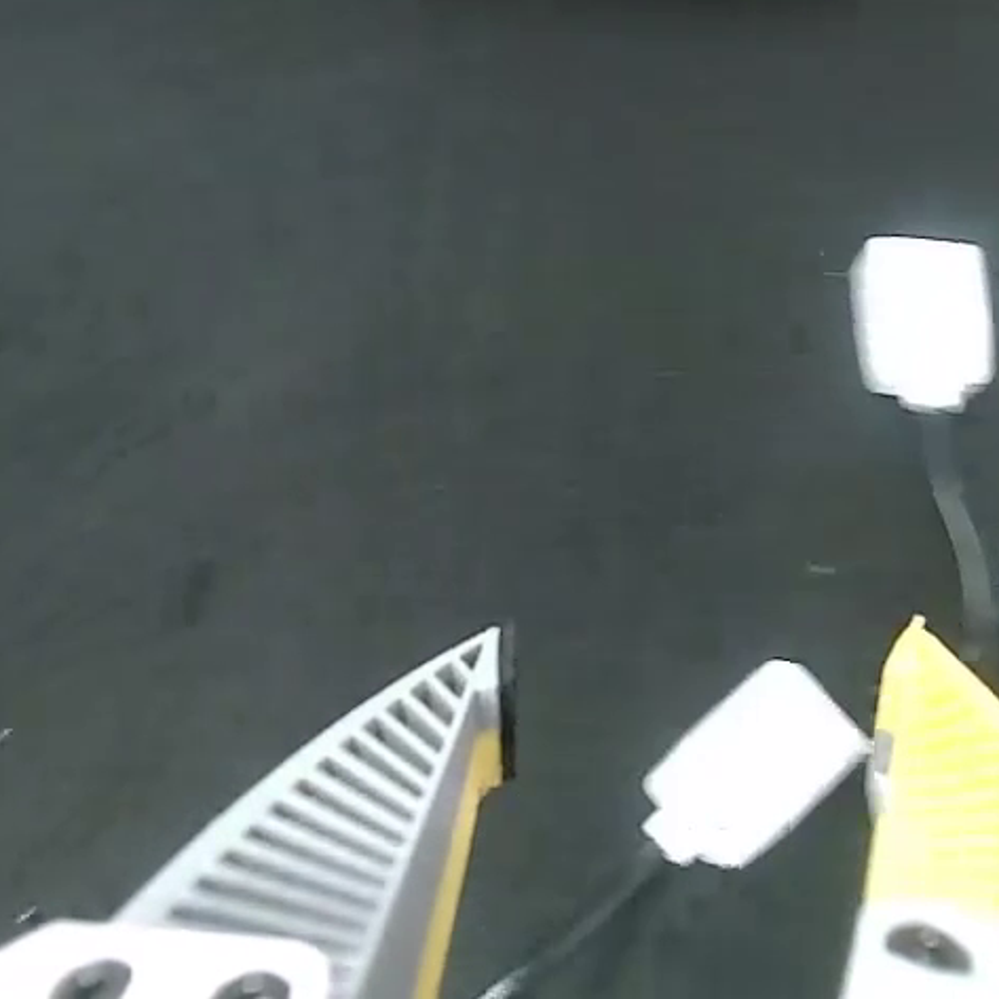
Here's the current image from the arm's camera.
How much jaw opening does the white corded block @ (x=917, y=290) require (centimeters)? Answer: roughly 4.5 cm
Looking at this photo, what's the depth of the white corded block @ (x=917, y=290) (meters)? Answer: 0.289 m from the camera.
